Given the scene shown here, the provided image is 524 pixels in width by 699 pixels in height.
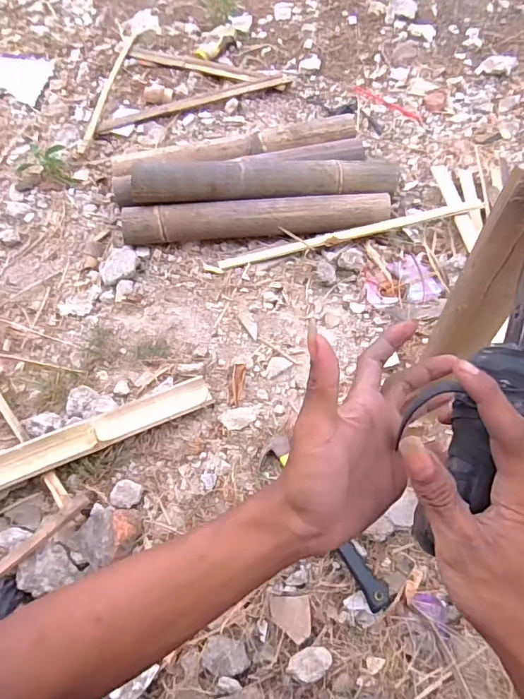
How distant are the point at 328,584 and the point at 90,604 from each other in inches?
17.51

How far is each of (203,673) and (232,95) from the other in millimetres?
1256

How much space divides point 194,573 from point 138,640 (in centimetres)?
5.1

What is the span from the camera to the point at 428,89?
3.965 ft

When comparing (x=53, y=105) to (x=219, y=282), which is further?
(x=53, y=105)

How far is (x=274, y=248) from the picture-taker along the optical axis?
96.9 cm

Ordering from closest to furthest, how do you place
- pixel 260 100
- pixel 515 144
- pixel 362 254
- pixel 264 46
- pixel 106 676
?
pixel 106 676
pixel 362 254
pixel 515 144
pixel 260 100
pixel 264 46

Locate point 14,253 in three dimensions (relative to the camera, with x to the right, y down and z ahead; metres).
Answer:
(-0.547, -0.213, 1.039)

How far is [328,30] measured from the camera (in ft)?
4.466

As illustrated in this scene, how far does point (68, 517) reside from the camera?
65.3 centimetres

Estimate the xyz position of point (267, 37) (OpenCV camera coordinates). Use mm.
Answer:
(15, -907, 1365)

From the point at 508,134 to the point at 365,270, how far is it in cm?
56.5

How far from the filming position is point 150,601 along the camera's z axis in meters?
0.272

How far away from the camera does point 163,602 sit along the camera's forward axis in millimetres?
273

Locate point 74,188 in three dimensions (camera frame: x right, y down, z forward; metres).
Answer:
(-0.445, -0.382, 1.117)

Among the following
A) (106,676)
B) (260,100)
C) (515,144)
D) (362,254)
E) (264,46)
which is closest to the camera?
(106,676)

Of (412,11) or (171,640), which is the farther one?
(412,11)

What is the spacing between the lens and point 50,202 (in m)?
1.109

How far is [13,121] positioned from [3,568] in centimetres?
118.1

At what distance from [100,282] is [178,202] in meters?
0.226

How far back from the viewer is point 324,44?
1.327 meters

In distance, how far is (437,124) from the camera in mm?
1145

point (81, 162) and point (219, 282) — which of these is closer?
point (219, 282)
